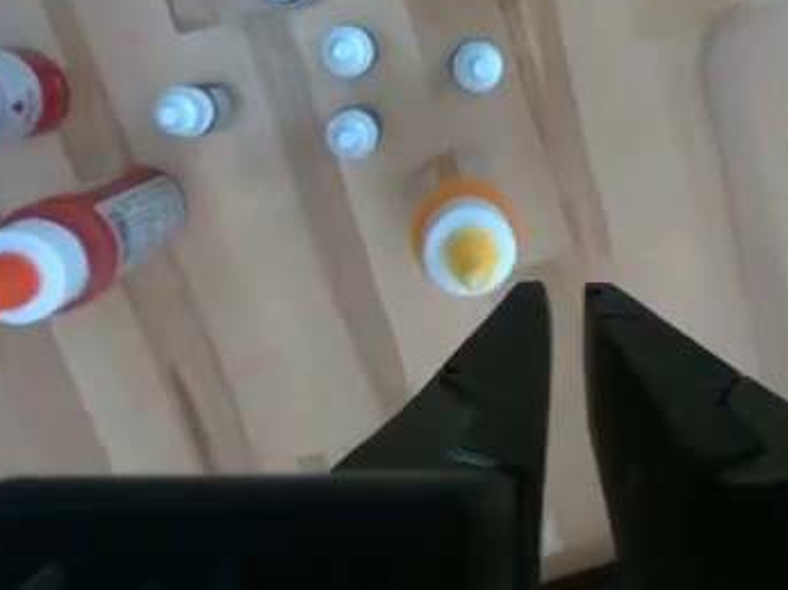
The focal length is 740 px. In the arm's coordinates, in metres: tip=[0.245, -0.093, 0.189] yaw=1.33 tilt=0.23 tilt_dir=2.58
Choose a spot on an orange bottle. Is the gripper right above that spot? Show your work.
Orange bottle: pixel (461, 235)
Spot straight below the gripper: (498, 173)
Gap right in the picture ≈ -0.017 m
Gap up in the picture ≈ -0.006 m
Picture right, in the arm's axes = (cos(yaw), sin(yaw)) = (cos(1.33), sin(1.33)) = (0.238, 0.971)
Picture up, in the arm's axes = (-sin(yaw), cos(yaw)) = (-0.971, 0.238)
Move = gap right × picture right + gap up × picture up = -0.017 × (0.238, 0.971) + (-0.006) × (-0.971, 0.238) = (0.002, -0.018) m
Target = tip + move = (0.245, -0.093) + (0.002, -0.018) = (0.247, -0.111) m
Length of the move = √(0.002² + (-0.018)²) = 0.018 m
Lined up (within 0.02 m)? 0.018 < 0.02, so yes
